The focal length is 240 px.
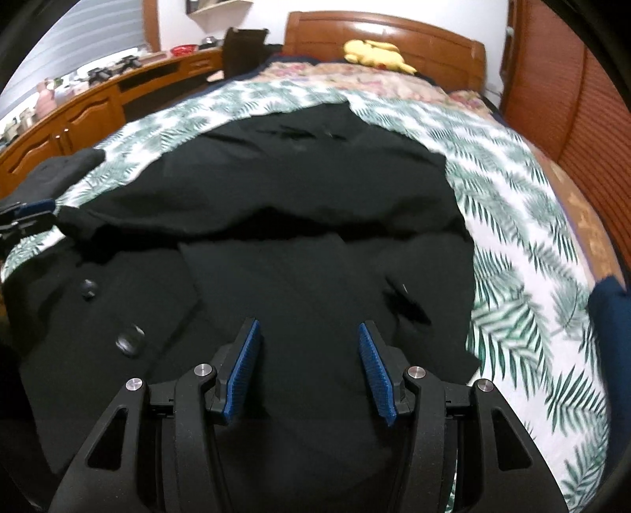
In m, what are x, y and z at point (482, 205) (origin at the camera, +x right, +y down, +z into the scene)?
(0.248, -0.079, 0.274)

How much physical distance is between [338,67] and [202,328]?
1555 mm

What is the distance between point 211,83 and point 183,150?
4.799ft

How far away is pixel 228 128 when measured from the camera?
0.382 metres

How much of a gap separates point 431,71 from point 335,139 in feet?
4.968

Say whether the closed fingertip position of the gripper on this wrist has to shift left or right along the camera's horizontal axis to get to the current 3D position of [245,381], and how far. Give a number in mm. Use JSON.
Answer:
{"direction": "left", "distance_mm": 27}

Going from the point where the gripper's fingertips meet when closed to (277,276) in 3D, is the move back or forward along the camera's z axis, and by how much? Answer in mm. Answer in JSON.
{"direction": "forward", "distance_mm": 44}

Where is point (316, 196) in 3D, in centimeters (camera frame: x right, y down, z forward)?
(0.7, -5.8, 21.4)

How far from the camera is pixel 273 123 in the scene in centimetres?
40.4

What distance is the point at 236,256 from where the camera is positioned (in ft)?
0.606

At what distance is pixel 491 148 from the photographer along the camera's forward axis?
1.322ft

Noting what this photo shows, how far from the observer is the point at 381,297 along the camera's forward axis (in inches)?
6.43

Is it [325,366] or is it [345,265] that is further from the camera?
[345,265]

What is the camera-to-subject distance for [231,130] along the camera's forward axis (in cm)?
37.3

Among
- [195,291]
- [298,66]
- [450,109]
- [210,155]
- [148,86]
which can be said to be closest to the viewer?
[195,291]

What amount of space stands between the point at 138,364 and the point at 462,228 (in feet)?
1.007

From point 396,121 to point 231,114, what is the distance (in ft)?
1.321

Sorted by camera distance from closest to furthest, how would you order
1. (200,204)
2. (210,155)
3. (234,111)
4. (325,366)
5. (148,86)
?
(325,366) < (200,204) < (210,155) < (234,111) < (148,86)

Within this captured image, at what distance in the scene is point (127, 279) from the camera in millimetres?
170

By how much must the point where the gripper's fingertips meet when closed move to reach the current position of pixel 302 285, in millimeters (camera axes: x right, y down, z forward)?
(-5, -20, 39)

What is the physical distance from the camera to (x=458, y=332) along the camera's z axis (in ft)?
0.469

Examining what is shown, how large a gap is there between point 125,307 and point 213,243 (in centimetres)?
9.3

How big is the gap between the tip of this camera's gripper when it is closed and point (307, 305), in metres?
0.028

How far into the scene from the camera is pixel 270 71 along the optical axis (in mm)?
1115

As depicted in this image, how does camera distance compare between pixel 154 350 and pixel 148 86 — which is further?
pixel 148 86

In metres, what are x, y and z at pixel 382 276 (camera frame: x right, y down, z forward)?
(0.058, 0.011, 0.183)

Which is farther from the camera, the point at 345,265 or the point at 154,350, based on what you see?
the point at 345,265
